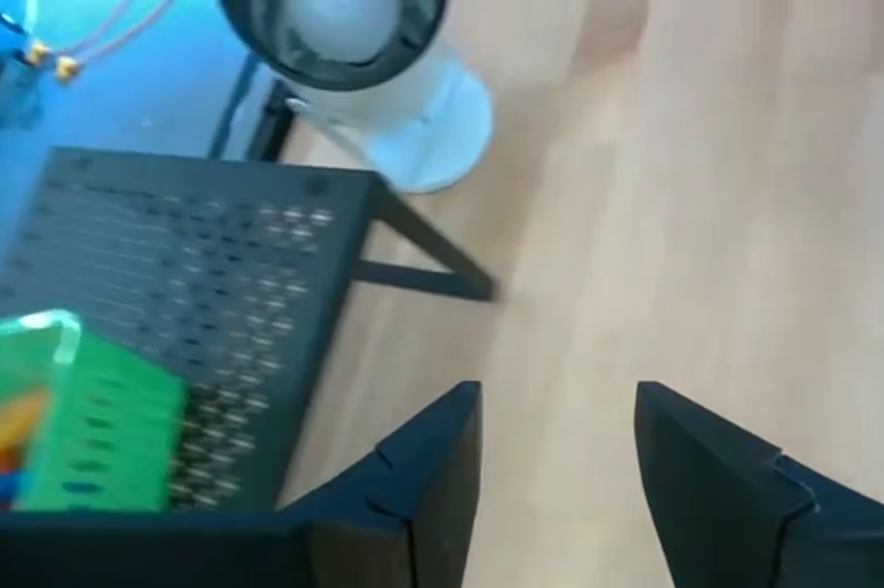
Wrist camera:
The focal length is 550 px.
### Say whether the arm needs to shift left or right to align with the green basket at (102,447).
left

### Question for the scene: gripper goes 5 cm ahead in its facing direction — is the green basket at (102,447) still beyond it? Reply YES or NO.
YES

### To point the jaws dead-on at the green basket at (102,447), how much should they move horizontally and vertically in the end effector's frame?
left 15.0 cm, down 5.4 cm

